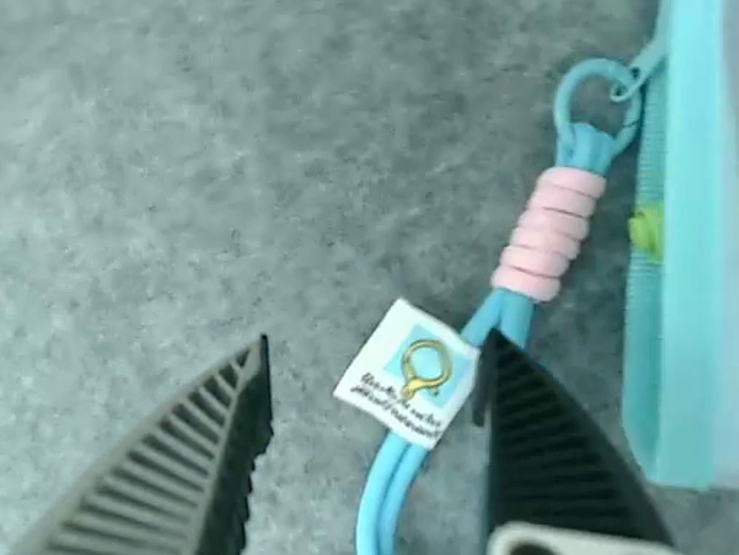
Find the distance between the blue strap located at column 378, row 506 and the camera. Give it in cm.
16.6
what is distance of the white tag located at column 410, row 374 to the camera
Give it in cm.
16.5
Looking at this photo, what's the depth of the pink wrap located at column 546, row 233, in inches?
6.1
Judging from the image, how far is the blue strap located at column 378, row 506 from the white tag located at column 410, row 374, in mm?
34
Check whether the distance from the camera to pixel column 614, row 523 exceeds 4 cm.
Yes
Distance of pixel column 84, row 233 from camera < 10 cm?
No
